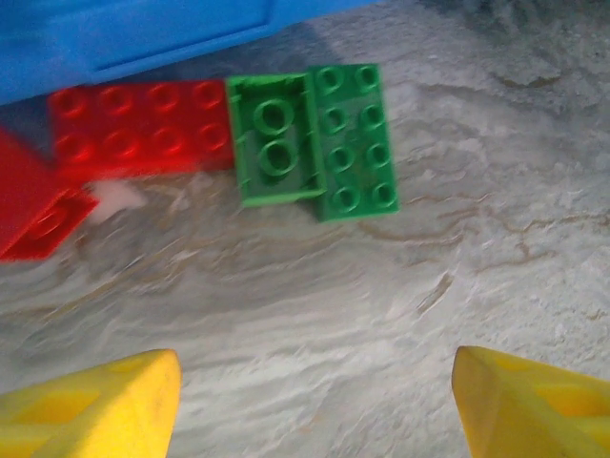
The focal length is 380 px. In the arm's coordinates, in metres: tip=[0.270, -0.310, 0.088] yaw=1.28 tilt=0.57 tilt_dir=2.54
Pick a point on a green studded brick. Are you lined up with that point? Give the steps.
Green studded brick: pixel (357, 138)
Where the gripper would land: (282, 325)
Offset right in the image ~ 0.027 m
Offset up in the image ~ 0.077 m
Image right, in the arm's axes = (cos(yaw), sin(yaw)) = (cos(1.28), sin(1.28)) = (0.287, 0.958)
Image up, in the arm's axes = (-sin(yaw), cos(yaw)) = (-0.958, 0.287)
Move = offset right * image right + offset up * image up = 0.027 * (0.287, 0.958) + 0.077 * (-0.958, 0.287) = (-0.066, 0.048) m
New position = tip + move = (0.270, -0.310) + (-0.066, 0.048) = (0.204, -0.262) m
Length of the move = sqrt((-0.066)**2 + 0.048**2) = 0.082 m
Lined up (within 0.02 m)? 0.082 >= 0.02, so no
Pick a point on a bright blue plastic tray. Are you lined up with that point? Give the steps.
Bright blue plastic tray: pixel (144, 39)
Where the gripper would land: (282, 325)
Offset right in the image ~ -0.051 m
Offset up in the image ~ 0.100 m
Image right, in the arm's axes = (cos(yaw), sin(yaw)) = (cos(1.28), sin(1.28)) = (0.287, 0.958)
Image up, in the arm's axes = (-sin(yaw), cos(yaw)) = (-0.958, 0.287)
Move = offset right * image right + offset up * image up = -0.051 * (0.287, 0.958) + 0.100 * (-0.958, 0.287) = (-0.110, -0.020) m
New position = tip + move = (0.270, -0.310) + (-0.110, -0.020) = (0.160, -0.330) m
Length of the move = sqrt((-0.110)**2 + (-0.020)**2) = 0.112 m
Lined up (within 0.02 m)? 0.112 >= 0.02, so no
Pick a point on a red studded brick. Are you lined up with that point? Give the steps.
Red studded brick: pixel (144, 129)
Where the gripper would land: (282, 325)
Offset right in the image ~ -0.054 m
Offset up in the image ~ 0.076 m
Image right, in the arm's axes = (cos(yaw), sin(yaw)) = (cos(1.28), sin(1.28)) = (0.287, 0.958)
Image up, in the arm's axes = (-sin(yaw), cos(yaw)) = (-0.958, 0.287)
Move = offset right * image right + offset up * image up = -0.054 * (0.287, 0.958) + 0.076 * (-0.958, 0.287) = (-0.088, -0.030) m
New position = tip + move = (0.270, -0.310) + (-0.088, -0.030) = (0.182, -0.340) m
Length of the move = sqrt((-0.088)**2 + (-0.030)**2) = 0.093 m
Lined up (within 0.02 m)? 0.093 >= 0.02, so no
